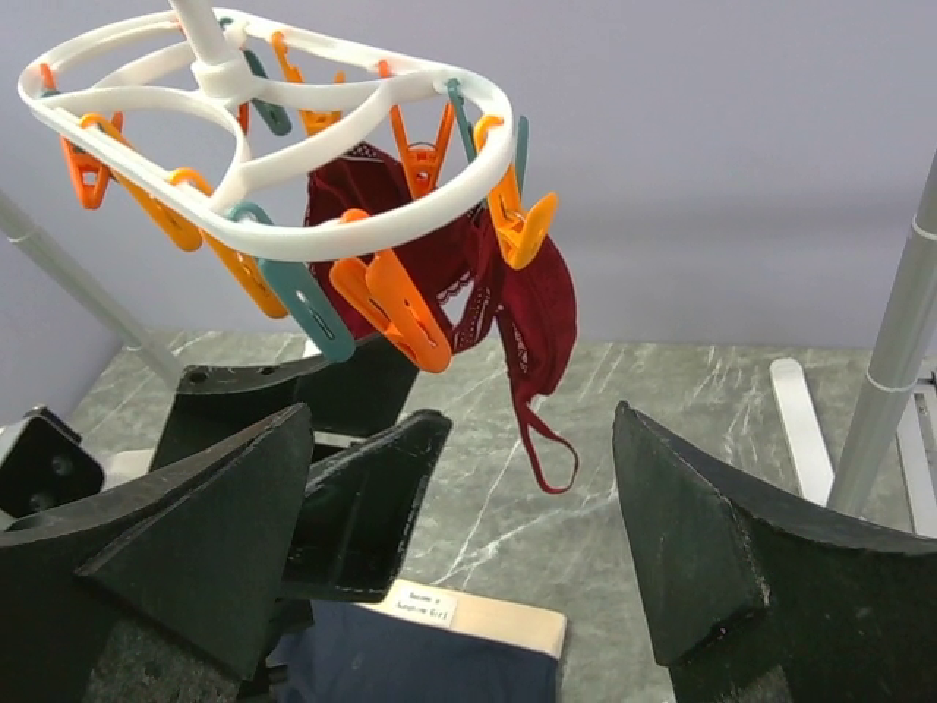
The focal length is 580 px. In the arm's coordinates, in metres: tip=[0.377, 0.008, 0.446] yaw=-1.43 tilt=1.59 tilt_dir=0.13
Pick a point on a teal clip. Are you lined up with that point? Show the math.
Teal clip: pixel (300, 293)
Spot straight below the gripper: below the picture
Gap right in the picture ≈ -0.071 m
Gap up in the picture ≈ 0.079 m
Picture right, in the arm's axes = (cos(yaw), sin(yaw)) = (cos(-1.43), sin(-1.43)) = (0.140, -0.990)
Picture up, in the arm's axes = (-sin(yaw), cos(yaw)) = (0.990, 0.140)
Move = gap right × picture right + gap up × picture up = -0.071 × (0.140, -0.990) + 0.079 × (0.990, 0.140) = (0.068, 0.081) m
New position = tip + move = (0.377, 0.008) + (0.068, 0.081) = (0.445, 0.089) m
Distance to move = √(0.068² + 0.081²) = 0.106 m
Lined up (within 0.02 m)? 0.106 ≥ 0.02, so no
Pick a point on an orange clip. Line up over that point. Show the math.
Orange clip: pixel (378, 286)
Spot straight below the gripper: below the picture
Gap right in the picture ≈ -0.034 m
Gap up in the picture ≈ 0.066 m
Picture right, in the arm's axes = (cos(yaw), sin(yaw)) = (cos(-1.43), sin(-1.43)) = (0.140, -0.990)
Picture up, in the arm's axes = (-sin(yaw), cos(yaw)) = (0.990, 0.140)
Move = gap right × picture right + gap up × picture up = -0.034 × (0.140, -0.990) + 0.066 × (0.990, 0.140) = (0.061, 0.043) m
New position = tip + move = (0.377, 0.008) + (0.061, 0.043) = (0.438, 0.051) m
Distance to move = √(0.061² + 0.043²) = 0.075 m
Lined up to begin with (within 0.02 m)? 0.075 ≥ 0.02, so no
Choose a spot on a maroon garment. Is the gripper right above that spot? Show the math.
Maroon garment: pixel (532, 300)
Spot straight below the gripper: below the picture
Gap right in the picture ≈ 0.004 m
Gap up in the picture ≈ 0.150 m
Picture right, in the arm's axes = (cos(yaw), sin(yaw)) = (cos(-1.43), sin(-1.43)) = (0.140, -0.990)
Picture up, in the arm's axes = (-sin(yaw), cos(yaw)) = (0.990, 0.140)
Move = gap right × picture right + gap up × picture up = 0.004 × (0.140, -0.990) + 0.150 × (0.990, 0.140) = (0.149, 0.017) m
New position = tip + move = (0.377, 0.008) + (0.149, 0.017) = (0.526, 0.025) m
Distance to move = √(0.149² + 0.017²) = 0.150 m
Lined up (within 0.02 m)? 0.150 ≥ 0.02, so no
